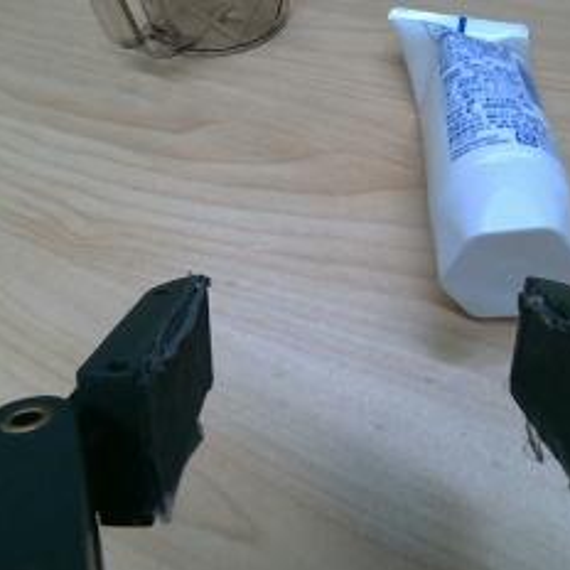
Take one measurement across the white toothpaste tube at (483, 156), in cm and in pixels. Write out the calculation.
Real size ~ 3.6 cm
Edges: (427, 167), (557, 142)
Apparent size = sqrt((557 - 427)**2 + (167 - 142)**2) = 132 px
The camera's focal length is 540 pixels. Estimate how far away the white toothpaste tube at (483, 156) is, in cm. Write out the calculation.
Distance from the camera = focal length * real size / apparent size = 540 * 3.6 / 132 = 14.7 cm
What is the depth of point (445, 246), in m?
0.142
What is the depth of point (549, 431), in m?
0.089
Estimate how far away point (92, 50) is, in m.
0.264
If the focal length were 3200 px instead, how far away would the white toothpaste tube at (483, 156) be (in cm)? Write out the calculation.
Distance from the camera = focal length * real size / apparent size = 3200 * 3.6 / 132 = 87.3 cm
